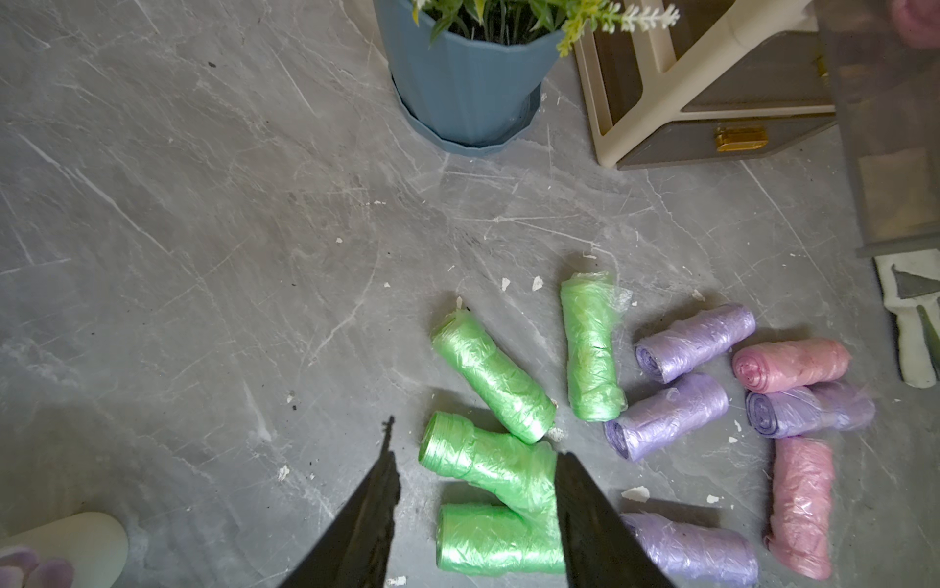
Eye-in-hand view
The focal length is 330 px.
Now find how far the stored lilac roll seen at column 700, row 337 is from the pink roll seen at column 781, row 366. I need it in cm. 8.5 centimeters
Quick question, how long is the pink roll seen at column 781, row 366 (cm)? 10.8 centimeters
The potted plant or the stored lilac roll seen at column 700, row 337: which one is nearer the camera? The potted plant
